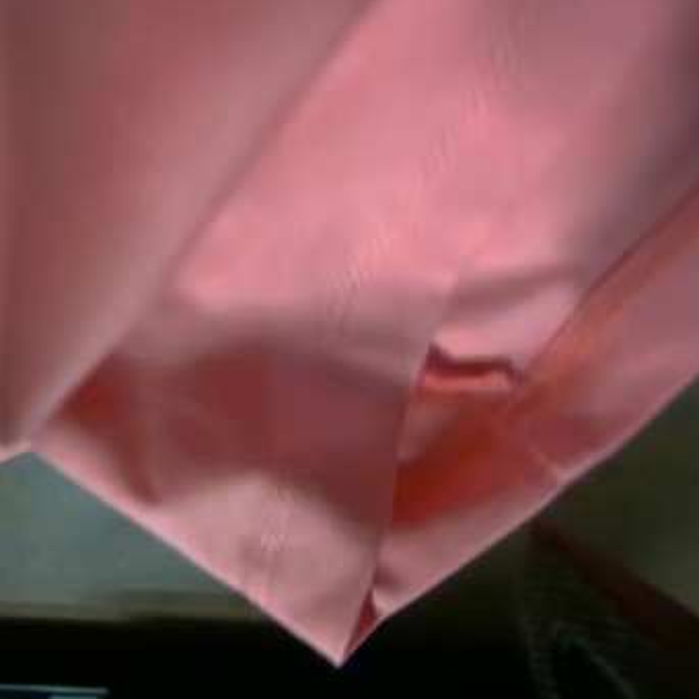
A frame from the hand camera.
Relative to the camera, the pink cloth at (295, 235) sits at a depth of 10.2cm.
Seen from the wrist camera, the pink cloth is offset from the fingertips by 0.6cm to the right.
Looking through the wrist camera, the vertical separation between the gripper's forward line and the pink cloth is 4.1cm up.
